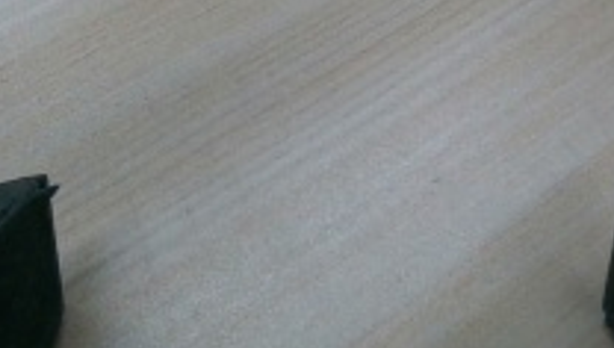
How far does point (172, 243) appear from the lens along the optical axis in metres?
0.109

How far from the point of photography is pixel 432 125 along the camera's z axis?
121 millimetres

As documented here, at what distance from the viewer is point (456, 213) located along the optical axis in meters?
0.113

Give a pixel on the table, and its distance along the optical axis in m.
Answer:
(278, 28), 0.130 m

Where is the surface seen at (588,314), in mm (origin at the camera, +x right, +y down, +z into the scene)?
(46, 23, 107)

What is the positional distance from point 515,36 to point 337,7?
3.7cm

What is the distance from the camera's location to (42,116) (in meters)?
0.118

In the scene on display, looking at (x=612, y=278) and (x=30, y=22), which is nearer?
(x=612, y=278)

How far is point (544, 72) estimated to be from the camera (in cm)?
12.8

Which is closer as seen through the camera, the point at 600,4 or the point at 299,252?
the point at 299,252

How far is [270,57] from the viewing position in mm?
127

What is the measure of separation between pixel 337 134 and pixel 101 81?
47 millimetres

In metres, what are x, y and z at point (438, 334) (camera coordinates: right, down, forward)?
(0.021, 0.026, 0.104)

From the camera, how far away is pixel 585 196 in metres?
0.116

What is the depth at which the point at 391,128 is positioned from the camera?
4.75 inches

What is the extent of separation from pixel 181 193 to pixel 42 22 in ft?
0.161

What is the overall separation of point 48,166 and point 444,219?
0.071m
